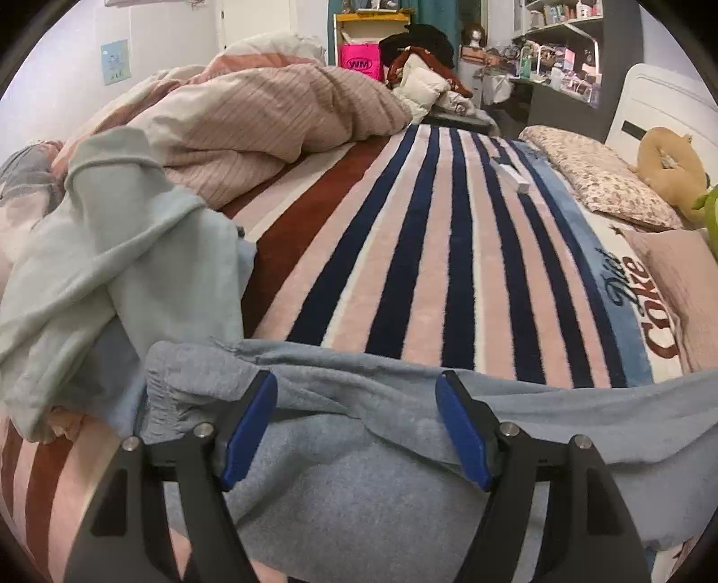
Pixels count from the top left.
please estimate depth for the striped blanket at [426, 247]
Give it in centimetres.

33.3 cm

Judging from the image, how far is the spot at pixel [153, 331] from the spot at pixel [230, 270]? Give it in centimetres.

8.0 cm

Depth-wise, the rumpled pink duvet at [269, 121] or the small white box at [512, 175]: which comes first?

The rumpled pink duvet

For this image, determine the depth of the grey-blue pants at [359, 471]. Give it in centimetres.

13.3 cm

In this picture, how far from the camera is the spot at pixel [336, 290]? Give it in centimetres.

28.3 cm

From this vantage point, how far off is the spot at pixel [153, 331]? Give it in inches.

6.0 in

